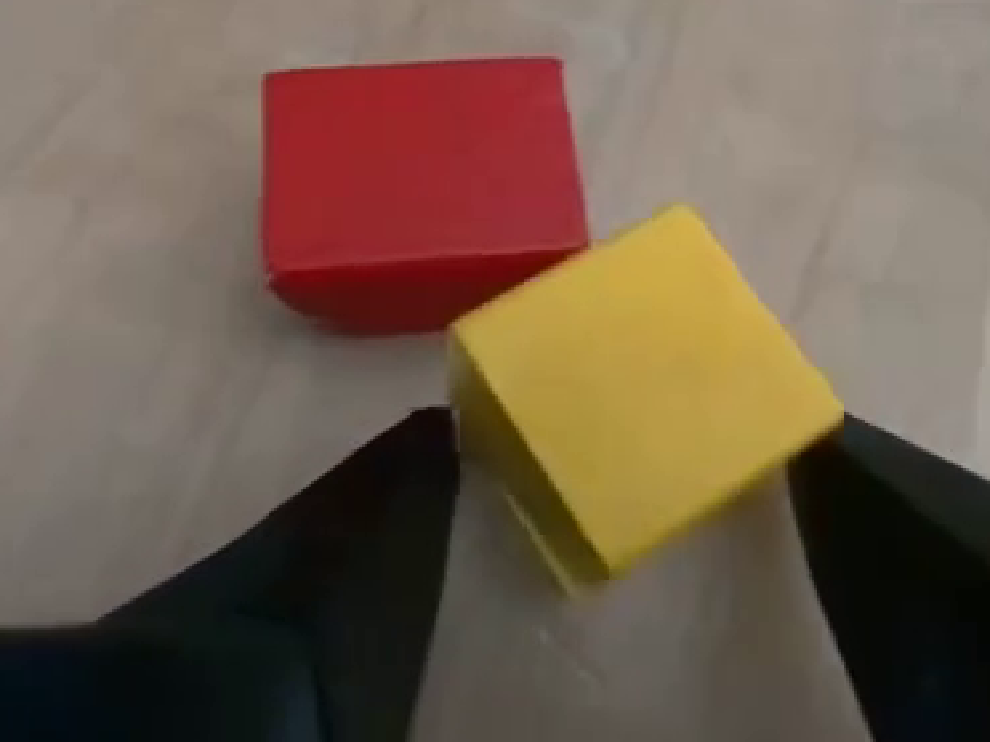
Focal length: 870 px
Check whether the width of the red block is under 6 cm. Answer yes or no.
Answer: Yes
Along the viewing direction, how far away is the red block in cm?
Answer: It's about 10.1 cm away.
